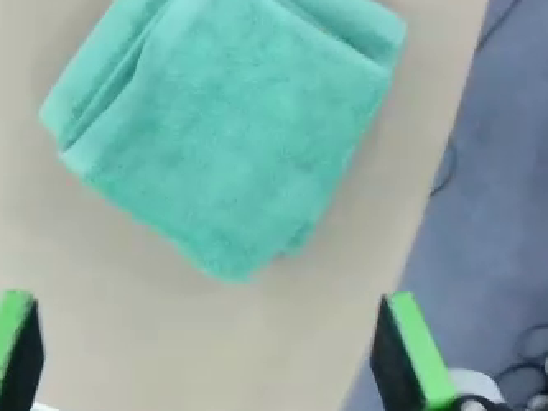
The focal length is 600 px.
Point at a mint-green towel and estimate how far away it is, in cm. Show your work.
Pixel: (216, 104)
Opposite edges: (106, 13), (344, 172)
Apparent size = √((344 − 106)² + (172 − 13)²) = 286 px
True size ≈ 20.0 cm
Depth = focal length × true size ÷ apparent size = 600 × 20.0 ÷ 286 = 42.0 cm
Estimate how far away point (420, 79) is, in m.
0.438
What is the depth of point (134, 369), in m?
0.455
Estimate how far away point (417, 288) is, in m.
1.369
